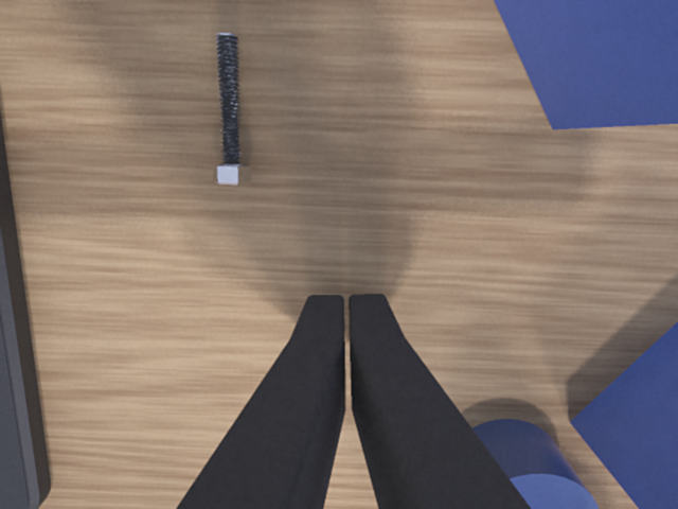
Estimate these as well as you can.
### How far away from the viewer does the point at [40, 266] sit?
0.112 m.

### How far is the bolt seen at [229, 112] away from the cylinder seen at [534, 464]?
0.109 m.

### is the camera less than 0.06 m away from the point at [137, 116]
No.

### What is the depth value of the cylinder seen at [534, 464]?
0.105 m.

### In the actual world, the point at [65, 168] is how far from the point at [137, 116]?
0.022 m.

